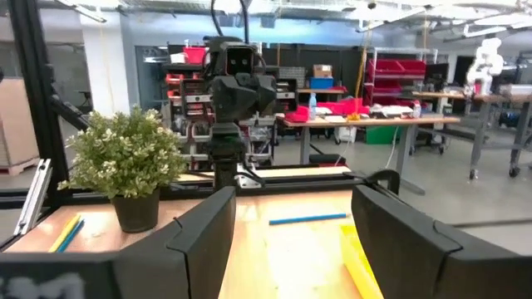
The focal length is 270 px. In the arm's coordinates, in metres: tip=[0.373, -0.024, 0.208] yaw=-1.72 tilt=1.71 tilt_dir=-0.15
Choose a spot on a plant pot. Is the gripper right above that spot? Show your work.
Plant pot: pixel (137, 210)
Spot straight below the gripper: below the picture
Gap right in the picture: about -0.238 m
Gap up in the picture: about 0.324 m
Picture right, in the arm's axes = (cos(yaw), sin(yaw)) = (cos(-1.72), sin(-1.72)) = (-0.149, -0.989)
Picture up, in the arm's axes = (-sin(yaw), cos(yaw)) = (0.989, -0.149)
Move = gap right * picture right + gap up * picture up = -0.238 * (-0.149, -0.989) + 0.324 * (0.989, -0.149) = (0.356, 0.187) m
Goal = tip + move = (0.373, -0.024) + (0.356, 0.187) = (0.729, 0.163) m
Length of the move = sqrt(0.356^2 + 0.187^2) = 0.402 m
Lined up (within 0.02 m)? 0.402 >= 0.02, so no
